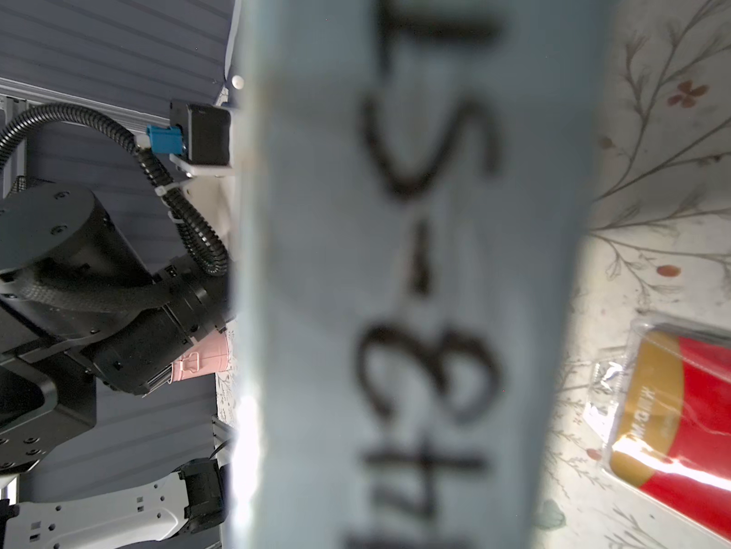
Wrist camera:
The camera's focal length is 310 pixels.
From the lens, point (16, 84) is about 0.589 m away.
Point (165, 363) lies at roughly 0.202 m from the camera.
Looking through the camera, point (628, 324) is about 0.178 m away.
